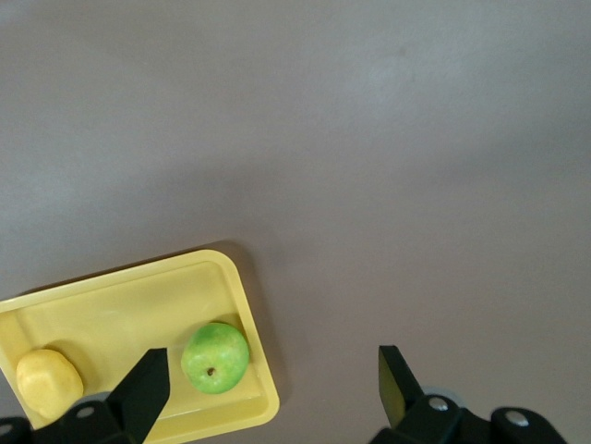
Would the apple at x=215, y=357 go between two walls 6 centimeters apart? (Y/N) N.
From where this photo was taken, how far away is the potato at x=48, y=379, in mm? Approximately 442 millimeters.
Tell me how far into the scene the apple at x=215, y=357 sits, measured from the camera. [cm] Approximately 41.4 centimeters.
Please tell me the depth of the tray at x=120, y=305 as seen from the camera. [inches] Approximately 18.4 inches.
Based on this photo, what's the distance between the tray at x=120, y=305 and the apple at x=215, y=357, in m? Approximately 0.155 meters.
